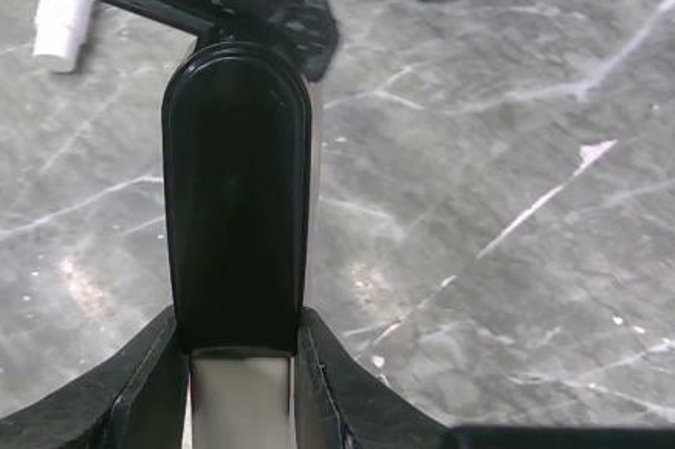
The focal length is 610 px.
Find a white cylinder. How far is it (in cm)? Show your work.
Location: (62, 17)
Opposite edges: (36, 24), (86, 34)
Span in the image = sqrt((86 - 36)^2 + (34 - 24)^2) = 51 px
True span ≈ 3.1 cm
Distance from the camera = focal length * true span / span in the image = 610 * 3.1 / 51 = 37.1 cm
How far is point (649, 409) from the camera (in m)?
0.293
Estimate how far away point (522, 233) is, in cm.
32.4
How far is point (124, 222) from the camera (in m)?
0.366
